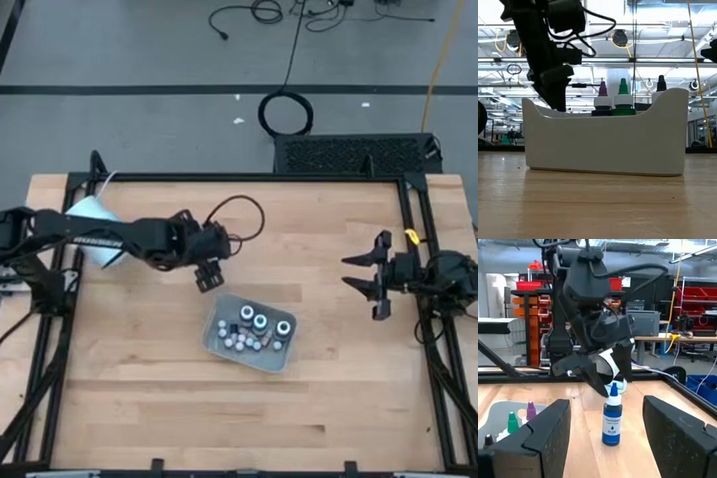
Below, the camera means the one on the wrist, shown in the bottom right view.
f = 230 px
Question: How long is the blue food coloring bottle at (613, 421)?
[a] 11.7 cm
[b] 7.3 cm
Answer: a

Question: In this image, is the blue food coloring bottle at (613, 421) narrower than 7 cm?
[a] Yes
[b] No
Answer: a

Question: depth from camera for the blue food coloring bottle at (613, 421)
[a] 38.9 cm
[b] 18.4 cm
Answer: a

